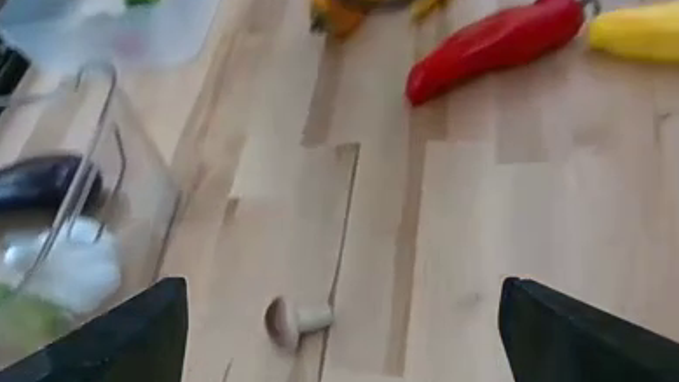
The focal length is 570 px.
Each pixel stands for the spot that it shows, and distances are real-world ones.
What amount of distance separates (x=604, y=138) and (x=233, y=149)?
244mm

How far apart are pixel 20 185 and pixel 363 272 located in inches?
10.17

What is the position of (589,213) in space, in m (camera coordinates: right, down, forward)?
(0.135, 0.013, 0.319)

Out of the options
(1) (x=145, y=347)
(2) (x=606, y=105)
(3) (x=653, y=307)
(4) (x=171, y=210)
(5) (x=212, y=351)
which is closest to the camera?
(1) (x=145, y=347)

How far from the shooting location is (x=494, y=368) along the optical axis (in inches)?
11.14

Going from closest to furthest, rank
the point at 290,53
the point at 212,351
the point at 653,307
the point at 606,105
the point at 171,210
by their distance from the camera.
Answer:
the point at 653,307 < the point at 212,351 < the point at 606,105 < the point at 171,210 < the point at 290,53

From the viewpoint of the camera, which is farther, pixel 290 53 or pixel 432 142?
pixel 290 53

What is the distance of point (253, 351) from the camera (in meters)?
0.317

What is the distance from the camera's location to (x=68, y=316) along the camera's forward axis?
1.112 ft

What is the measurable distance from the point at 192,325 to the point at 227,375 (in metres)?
0.042

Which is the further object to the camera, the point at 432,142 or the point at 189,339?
the point at 432,142

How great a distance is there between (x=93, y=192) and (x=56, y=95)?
0.160 meters

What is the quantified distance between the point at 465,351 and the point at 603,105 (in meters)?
0.178

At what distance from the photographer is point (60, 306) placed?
0.333 m

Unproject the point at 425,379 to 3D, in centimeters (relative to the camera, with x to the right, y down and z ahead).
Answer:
(4.2, 9.5, 28.7)

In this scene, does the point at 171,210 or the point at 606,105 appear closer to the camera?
the point at 606,105

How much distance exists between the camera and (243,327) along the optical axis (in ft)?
1.074

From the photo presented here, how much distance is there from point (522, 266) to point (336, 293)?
0.103 m

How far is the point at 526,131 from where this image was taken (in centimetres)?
35.9

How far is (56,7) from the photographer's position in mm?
550

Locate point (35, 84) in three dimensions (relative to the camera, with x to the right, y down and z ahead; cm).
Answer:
(-29.6, -10.4, 52.8)

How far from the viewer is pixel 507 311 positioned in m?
0.108

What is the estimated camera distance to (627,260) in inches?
11.75
